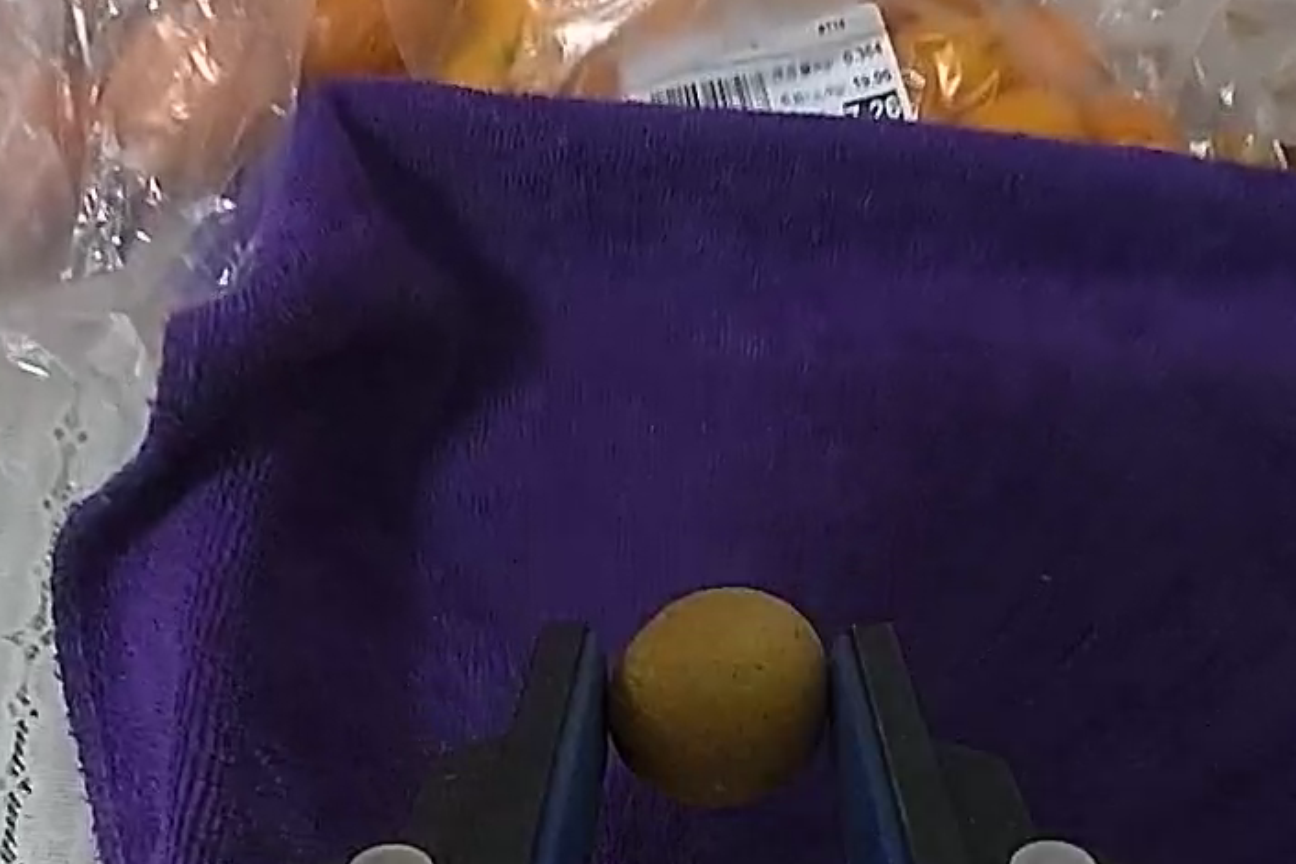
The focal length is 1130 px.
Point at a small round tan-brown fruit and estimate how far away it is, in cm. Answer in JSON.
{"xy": [716, 690], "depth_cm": 11.3}
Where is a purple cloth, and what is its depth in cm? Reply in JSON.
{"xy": [1258, 509], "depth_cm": 20.9}
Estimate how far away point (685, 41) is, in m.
0.22
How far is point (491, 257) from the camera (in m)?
0.20
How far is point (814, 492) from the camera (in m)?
0.20
